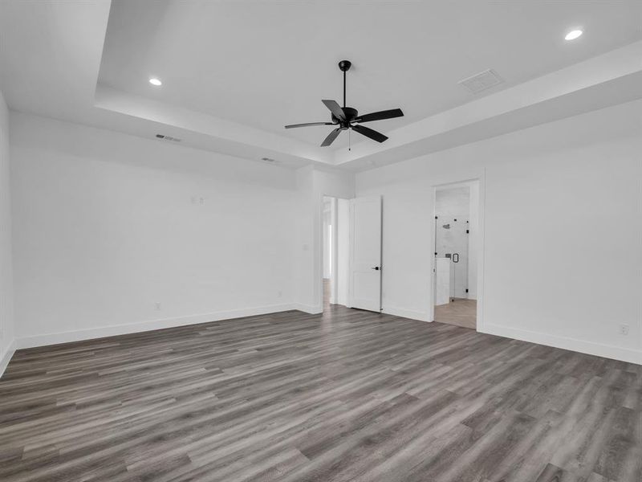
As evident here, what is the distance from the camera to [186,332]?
16.2ft

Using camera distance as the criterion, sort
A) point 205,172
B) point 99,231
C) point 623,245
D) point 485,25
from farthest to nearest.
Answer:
point 205,172 > point 99,231 > point 623,245 > point 485,25

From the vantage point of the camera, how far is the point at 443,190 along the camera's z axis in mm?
8945

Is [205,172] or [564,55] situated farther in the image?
[205,172]

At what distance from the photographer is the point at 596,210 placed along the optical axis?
399 cm

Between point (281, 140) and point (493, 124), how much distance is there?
3.41m

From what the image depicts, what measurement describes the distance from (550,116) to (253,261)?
5289mm

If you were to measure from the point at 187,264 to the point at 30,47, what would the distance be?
11.2ft

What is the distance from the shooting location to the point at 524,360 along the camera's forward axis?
3799 millimetres

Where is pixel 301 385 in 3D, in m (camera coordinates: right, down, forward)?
(-0.19, 1.41, 3.08)

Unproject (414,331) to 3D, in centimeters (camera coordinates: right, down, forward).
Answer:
(152, 147, 512)

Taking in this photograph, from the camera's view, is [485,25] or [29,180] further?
[29,180]

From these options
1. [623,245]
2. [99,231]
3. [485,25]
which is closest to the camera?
[485,25]

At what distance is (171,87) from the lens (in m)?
4.04

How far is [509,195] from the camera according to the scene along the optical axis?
480 centimetres

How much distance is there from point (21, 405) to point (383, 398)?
3105 millimetres

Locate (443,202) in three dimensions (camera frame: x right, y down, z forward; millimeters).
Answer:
(3514, -1118, 9031)

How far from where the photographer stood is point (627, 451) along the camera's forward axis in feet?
6.91

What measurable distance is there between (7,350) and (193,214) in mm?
2935

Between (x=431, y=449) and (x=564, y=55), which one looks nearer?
(x=431, y=449)

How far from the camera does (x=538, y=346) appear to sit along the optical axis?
170 inches

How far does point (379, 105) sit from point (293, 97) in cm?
123

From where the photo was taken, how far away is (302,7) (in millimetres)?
2693
